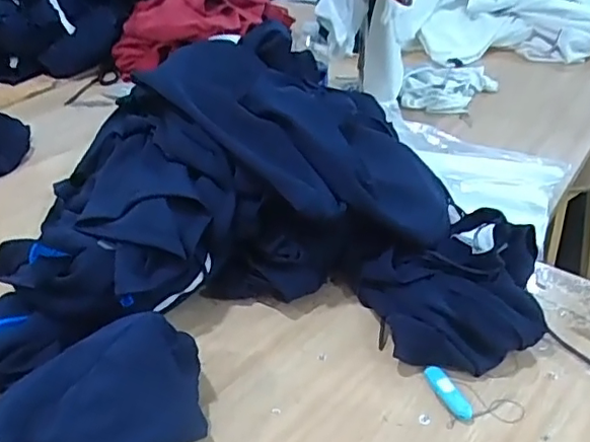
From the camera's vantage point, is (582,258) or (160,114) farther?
(582,258)

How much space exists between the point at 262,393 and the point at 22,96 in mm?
1091

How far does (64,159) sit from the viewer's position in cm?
99.0

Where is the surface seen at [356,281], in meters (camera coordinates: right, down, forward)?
(0.074, 0.073, 0.703)

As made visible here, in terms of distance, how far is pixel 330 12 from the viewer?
1.067 m

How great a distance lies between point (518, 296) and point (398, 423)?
0.606 ft

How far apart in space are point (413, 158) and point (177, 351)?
0.395 m

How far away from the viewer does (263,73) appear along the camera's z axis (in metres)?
0.746

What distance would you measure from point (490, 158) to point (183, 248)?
540 mm

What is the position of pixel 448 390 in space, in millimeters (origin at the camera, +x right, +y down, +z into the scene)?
(153, 169, 572)

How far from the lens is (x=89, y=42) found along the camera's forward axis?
1385 mm

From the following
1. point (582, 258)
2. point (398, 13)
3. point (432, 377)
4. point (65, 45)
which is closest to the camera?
point (432, 377)

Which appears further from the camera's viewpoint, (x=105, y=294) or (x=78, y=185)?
(x=78, y=185)

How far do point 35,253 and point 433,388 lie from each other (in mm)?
445

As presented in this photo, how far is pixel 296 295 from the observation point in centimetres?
70.1

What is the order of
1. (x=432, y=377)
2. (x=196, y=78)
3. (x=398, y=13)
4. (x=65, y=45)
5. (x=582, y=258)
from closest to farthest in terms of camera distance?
(x=432, y=377), (x=196, y=78), (x=398, y=13), (x=582, y=258), (x=65, y=45)

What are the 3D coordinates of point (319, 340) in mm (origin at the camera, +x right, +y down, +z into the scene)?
(28, 136, 656)

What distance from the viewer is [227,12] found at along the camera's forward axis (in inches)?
54.75

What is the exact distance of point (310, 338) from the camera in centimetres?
66.0

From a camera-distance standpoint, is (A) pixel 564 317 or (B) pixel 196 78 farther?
(B) pixel 196 78

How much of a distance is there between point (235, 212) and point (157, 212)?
0.306 ft

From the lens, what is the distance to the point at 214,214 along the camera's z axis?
0.698 metres

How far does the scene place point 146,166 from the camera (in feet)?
2.354
